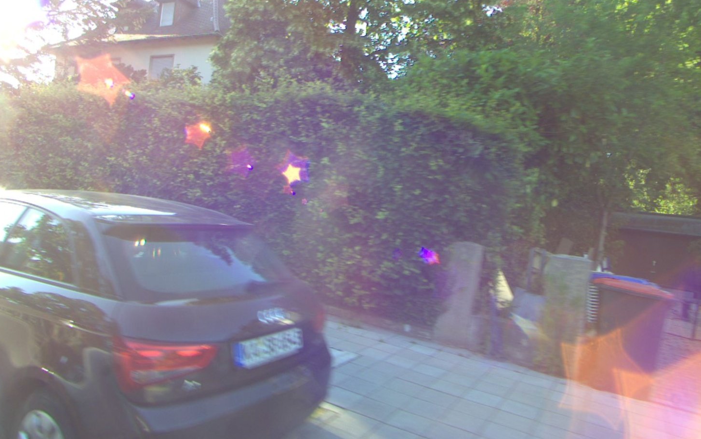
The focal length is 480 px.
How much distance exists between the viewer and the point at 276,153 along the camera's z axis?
21.7ft

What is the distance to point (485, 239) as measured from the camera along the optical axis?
6386mm

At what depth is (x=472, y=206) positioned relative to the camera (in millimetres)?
5894

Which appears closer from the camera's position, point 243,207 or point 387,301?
point 387,301

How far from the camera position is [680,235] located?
774 inches

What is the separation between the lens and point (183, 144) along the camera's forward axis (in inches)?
300

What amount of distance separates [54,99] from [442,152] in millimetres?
7785

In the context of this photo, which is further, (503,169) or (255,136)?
(255,136)

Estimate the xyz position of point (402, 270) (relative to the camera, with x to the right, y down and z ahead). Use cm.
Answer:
(63, 60, 579)

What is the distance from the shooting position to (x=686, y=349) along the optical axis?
736 cm

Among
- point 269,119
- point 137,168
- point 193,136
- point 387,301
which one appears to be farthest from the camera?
point 137,168

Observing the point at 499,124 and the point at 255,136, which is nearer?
the point at 499,124

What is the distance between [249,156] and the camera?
7008mm

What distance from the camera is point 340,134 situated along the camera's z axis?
619cm

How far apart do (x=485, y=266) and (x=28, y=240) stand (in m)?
5.09

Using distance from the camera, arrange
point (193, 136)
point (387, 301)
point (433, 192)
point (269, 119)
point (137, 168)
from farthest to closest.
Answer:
point (137, 168)
point (193, 136)
point (269, 119)
point (387, 301)
point (433, 192)

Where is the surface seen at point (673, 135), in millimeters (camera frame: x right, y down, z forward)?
(5178, -1300, 7787)

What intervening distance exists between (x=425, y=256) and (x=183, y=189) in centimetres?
411

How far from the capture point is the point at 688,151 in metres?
7.50

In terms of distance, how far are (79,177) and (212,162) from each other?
3.51m

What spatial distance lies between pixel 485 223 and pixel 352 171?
2.04 m

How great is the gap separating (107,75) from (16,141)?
196 inches

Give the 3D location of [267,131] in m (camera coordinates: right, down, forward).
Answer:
(-1.18, -1.19, 6.72)
